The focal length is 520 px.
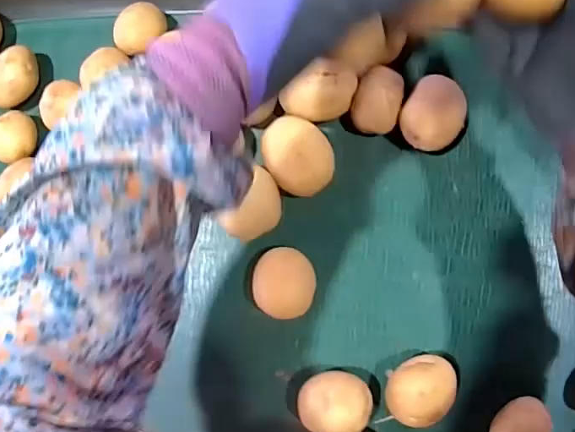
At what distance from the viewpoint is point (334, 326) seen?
0.432 metres

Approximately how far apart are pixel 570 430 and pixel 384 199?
0.949 feet

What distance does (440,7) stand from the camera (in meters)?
0.244

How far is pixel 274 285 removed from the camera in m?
0.403

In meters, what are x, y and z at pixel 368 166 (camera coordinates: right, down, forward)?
(0.069, -0.042, 0.438)

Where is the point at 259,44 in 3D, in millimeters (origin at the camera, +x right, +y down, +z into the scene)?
(-11, -69, 202)

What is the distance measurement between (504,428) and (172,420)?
0.956 ft

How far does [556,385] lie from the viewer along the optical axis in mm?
414

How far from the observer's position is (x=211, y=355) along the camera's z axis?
0.442 meters

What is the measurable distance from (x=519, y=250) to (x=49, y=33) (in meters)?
0.497

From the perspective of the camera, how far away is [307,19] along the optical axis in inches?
8.03

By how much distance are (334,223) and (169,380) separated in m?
0.201

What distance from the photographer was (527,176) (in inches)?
16.78

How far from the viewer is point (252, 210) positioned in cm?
40.5

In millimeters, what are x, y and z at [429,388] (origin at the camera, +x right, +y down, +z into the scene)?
(111, 134, 378)

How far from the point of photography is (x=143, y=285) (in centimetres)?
20.2
